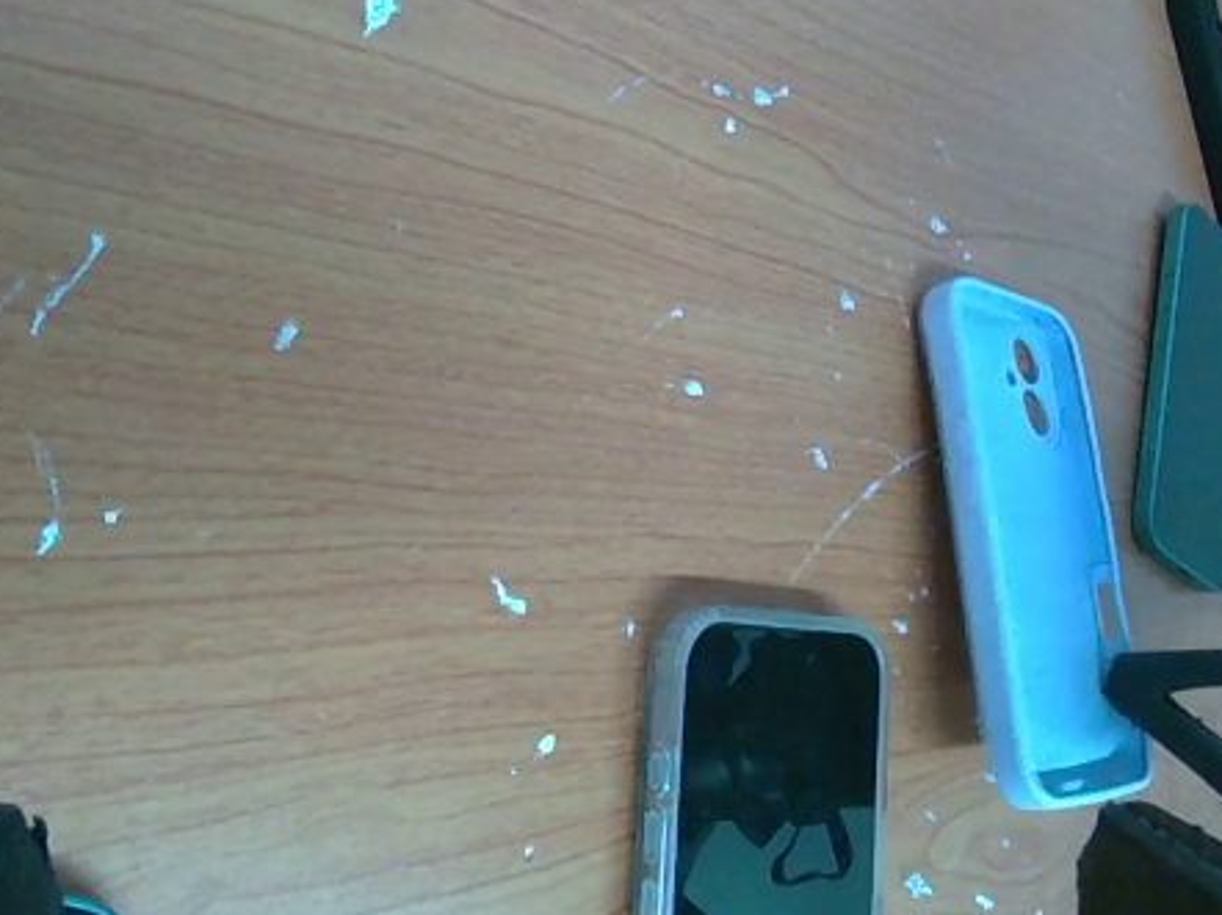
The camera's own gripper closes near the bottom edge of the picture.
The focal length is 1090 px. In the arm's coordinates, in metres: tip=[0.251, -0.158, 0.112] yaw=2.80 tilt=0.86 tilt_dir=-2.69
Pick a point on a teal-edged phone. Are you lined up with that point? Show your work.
Teal-edged phone: at (1209, 291)
Spot straight below the gripper: (157, 760)
Error right in the image ≈ 0.406 m
Error up in the image ≈ 0.154 m
Image right, in the arm's axes = (cos(yaw), sin(yaw)) = (cos(2.80), sin(2.80)) = (-0.942, 0.335)
Image up, in the arm's axes = (-sin(yaw), cos(yaw)) = (-0.335, -0.942)
Move = error right * image right + error up * image up = 0.406 * (-0.942, 0.335) + 0.154 * (-0.335, -0.942) = (-0.434, -0.009) m
Goal = tip + move = (0.251, -0.158) + (-0.434, -0.009) = (-0.183, -0.167) m
Distance to move = sqrt((-0.434)^2 + (-0.009)^2) = 0.434 m
Lined up (within 0.02 m)? 0.434 >= 0.02, so no
